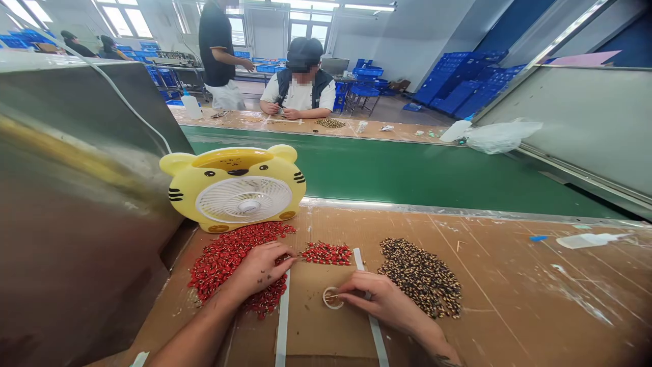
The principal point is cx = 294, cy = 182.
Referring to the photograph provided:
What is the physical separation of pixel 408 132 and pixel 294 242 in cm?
123.7

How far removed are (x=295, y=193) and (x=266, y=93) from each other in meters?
1.28

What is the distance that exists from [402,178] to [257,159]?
1397 mm

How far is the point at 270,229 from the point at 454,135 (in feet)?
4.44

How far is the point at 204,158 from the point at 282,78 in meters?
1.25

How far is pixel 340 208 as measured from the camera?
497 mm

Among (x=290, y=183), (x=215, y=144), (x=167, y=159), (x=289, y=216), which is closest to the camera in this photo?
(x=167, y=159)

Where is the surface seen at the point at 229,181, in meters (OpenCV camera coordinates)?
(-0.109, -0.003, 0.266)

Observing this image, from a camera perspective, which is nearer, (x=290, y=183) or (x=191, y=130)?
(x=290, y=183)

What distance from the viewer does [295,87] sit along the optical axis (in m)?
1.14

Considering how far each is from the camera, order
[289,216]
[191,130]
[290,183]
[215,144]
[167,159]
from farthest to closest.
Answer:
1. [191,130]
2. [215,144]
3. [289,216]
4. [290,183]
5. [167,159]

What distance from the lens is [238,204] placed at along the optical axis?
311 mm

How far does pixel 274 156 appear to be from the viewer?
0.26m

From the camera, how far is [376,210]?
501 millimetres

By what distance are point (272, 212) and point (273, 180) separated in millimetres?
126

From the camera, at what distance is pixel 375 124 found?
3.627 feet

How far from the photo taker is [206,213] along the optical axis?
0.32 m

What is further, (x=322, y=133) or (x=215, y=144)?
(x=322, y=133)

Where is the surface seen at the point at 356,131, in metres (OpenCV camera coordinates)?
(0.388, -0.423, 1.012)

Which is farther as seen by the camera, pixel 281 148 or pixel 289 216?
pixel 289 216

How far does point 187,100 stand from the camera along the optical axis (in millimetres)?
885

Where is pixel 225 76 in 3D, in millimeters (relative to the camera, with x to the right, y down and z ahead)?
(-546, -1100, 1255)

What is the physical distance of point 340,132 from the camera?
100.5 centimetres
